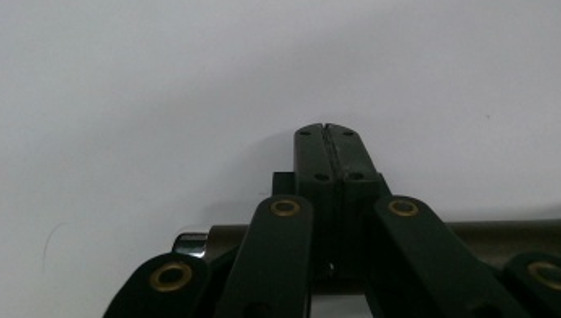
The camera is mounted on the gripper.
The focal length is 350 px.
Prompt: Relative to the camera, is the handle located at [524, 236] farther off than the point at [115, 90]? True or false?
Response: false

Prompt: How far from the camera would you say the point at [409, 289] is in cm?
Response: approx. 5.7 centimetres

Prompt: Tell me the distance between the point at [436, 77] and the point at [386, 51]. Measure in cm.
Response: approx. 2.0 centimetres

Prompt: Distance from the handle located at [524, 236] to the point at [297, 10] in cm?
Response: approx. 10.4 centimetres

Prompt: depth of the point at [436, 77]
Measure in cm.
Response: approx. 11.8 centimetres

